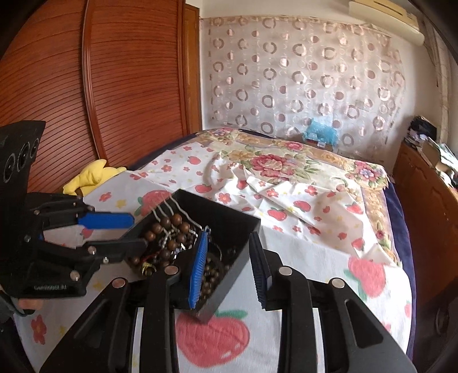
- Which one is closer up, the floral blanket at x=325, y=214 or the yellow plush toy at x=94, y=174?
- The yellow plush toy
